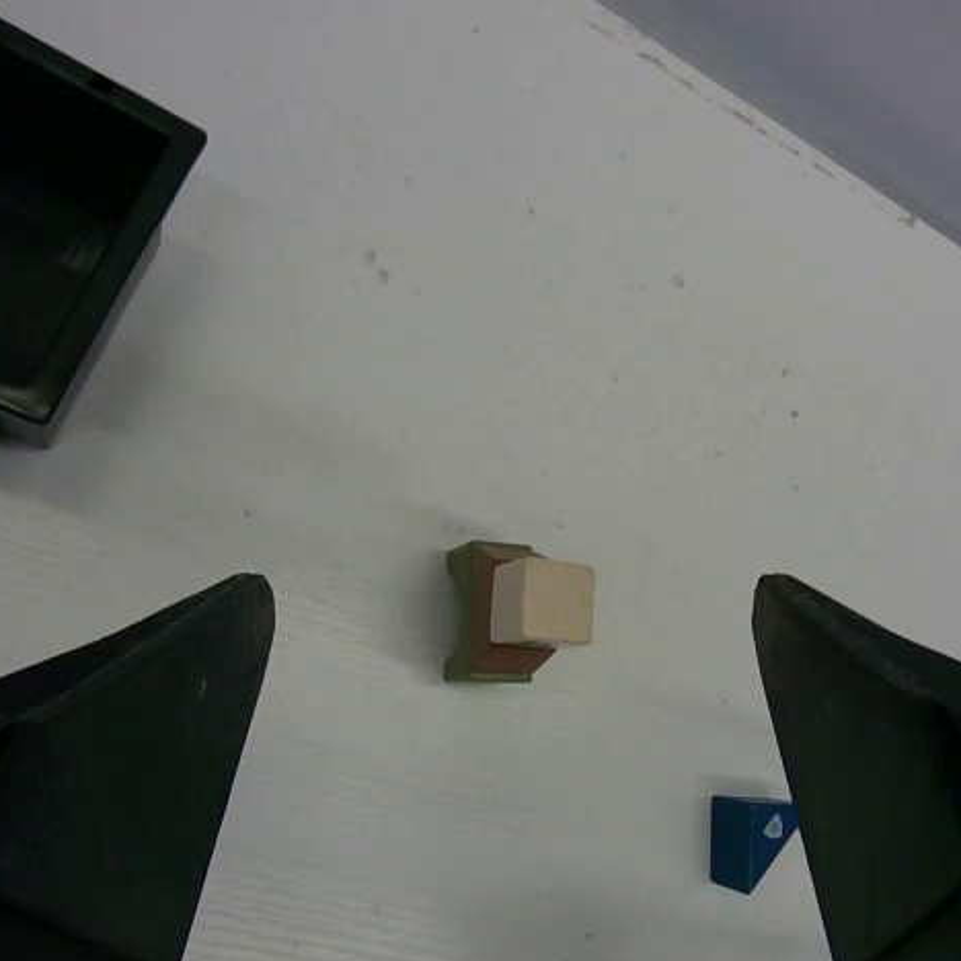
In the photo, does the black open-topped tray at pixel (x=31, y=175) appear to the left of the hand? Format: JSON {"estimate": true}
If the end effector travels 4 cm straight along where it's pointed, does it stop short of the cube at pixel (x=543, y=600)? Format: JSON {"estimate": true}
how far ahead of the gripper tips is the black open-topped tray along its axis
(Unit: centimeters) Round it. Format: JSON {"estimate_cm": 22}
